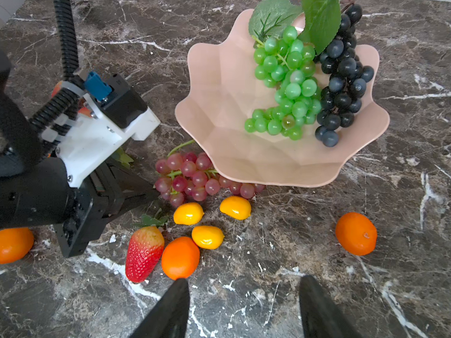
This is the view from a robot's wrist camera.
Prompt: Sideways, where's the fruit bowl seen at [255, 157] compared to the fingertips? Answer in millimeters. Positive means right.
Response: 17

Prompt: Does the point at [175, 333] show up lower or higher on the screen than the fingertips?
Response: lower

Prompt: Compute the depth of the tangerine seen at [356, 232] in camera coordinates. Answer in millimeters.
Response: 220

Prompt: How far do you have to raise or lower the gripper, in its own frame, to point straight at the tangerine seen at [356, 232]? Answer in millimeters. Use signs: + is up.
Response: -66

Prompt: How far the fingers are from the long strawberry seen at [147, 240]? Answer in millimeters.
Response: 179

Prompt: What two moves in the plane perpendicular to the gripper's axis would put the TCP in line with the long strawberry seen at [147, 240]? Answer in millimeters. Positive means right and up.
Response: [-110, -84]

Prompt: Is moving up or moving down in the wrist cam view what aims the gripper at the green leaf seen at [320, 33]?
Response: up

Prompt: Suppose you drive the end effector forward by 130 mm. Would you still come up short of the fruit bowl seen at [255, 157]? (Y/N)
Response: Y

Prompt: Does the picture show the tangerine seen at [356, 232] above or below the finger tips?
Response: above

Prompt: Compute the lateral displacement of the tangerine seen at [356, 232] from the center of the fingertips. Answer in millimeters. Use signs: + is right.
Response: 123

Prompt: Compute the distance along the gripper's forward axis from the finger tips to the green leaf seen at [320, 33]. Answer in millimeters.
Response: 216

